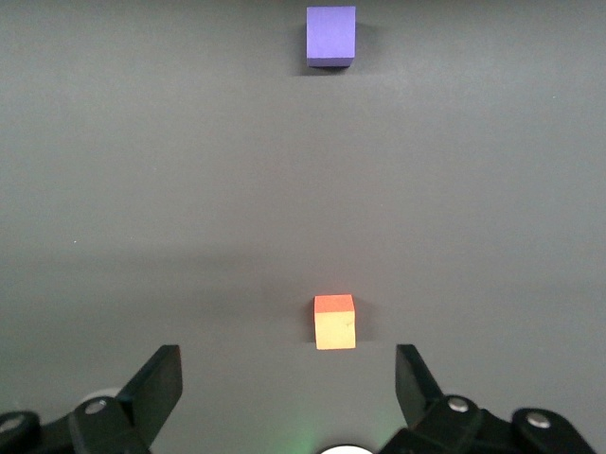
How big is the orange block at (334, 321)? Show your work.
True span ~ 8.2 cm
Edges: (334, 295), (335, 348)
Apparent span = sqrt((335 - 334)**2 + (348 - 295)**2) = 53 px
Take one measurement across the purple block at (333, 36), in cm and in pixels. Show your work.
True span ~ 6.0 cm
Edges: (307, 36), (354, 36)
Apparent span = 354 - 307 = 47 px
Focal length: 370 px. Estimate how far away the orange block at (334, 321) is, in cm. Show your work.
Distance = focal length * true span / apparent span = 370 * 8.2 / 53 = 57.2 cm
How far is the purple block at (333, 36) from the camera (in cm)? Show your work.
Distance = focal length * true span / apparent span = 370 * 6.0 / 47 = 47.2 cm
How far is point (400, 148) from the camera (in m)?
0.547
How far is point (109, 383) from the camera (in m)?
0.656
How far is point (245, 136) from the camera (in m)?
0.549
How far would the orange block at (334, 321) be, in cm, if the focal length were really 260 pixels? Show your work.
Distance = focal length * true span / apparent span = 260 * 8.2 / 53 = 40.2 cm
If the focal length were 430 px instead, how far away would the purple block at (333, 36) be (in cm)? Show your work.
Distance = focal length * true span / apparent span = 430 * 6.0 / 47 = 54.9 cm
